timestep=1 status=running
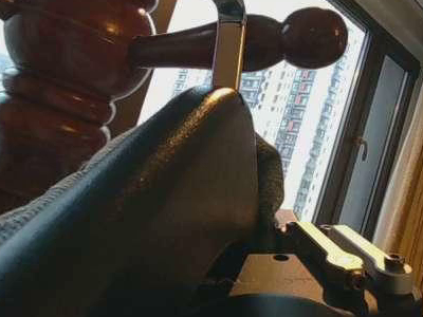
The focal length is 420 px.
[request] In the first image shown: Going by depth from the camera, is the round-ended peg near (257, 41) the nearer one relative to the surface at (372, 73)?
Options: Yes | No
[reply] Yes
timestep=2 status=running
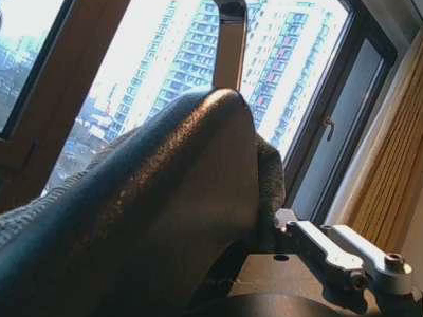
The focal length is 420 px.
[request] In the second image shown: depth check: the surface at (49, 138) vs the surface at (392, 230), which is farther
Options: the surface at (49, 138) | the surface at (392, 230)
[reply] the surface at (392, 230)
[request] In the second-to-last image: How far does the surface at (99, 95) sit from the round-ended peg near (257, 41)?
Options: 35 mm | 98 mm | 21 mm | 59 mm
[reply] 98 mm
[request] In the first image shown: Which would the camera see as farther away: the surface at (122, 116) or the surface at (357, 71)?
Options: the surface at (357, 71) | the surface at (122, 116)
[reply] the surface at (357, 71)
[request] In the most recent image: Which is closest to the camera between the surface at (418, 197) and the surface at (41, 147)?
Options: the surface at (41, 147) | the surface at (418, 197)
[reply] the surface at (41, 147)
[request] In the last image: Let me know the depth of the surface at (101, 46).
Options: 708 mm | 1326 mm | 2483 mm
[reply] 1326 mm
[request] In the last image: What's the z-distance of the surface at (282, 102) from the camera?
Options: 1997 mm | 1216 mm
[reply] 1997 mm
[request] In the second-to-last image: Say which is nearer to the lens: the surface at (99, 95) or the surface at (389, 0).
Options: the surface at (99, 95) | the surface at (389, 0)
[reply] the surface at (99, 95)
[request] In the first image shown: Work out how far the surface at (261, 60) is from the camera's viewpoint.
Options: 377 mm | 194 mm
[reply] 194 mm
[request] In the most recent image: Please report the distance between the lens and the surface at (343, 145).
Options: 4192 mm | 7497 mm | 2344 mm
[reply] 2344 mm
